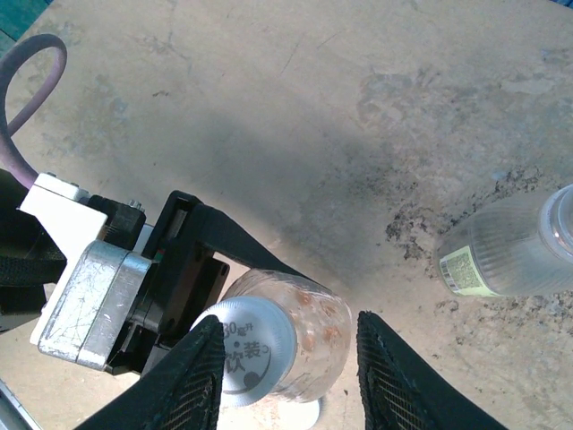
The range from the camera to point <99, 21> is 49.2 cm.
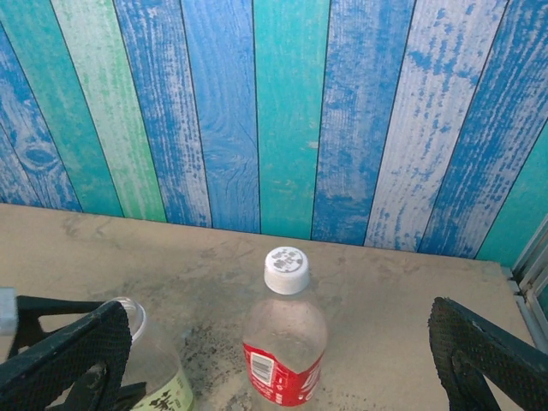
The range from the camera to point <74, 188> is 66.2 cm.
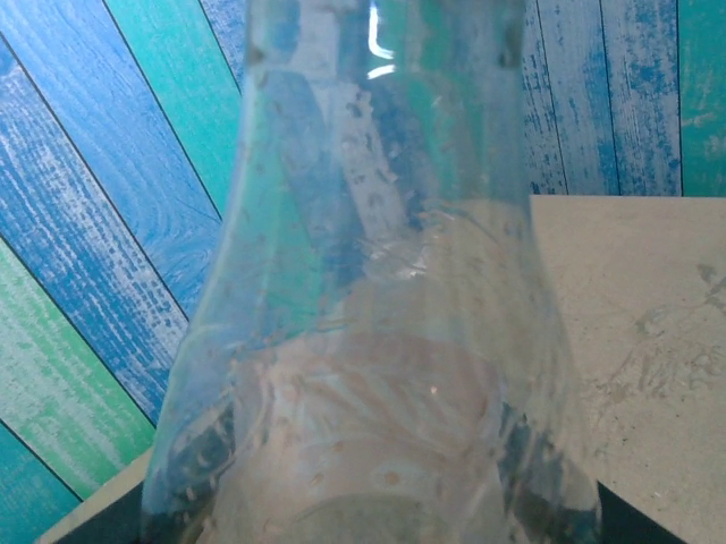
The range from the camera to point <68, 129> is 42.1 cm.
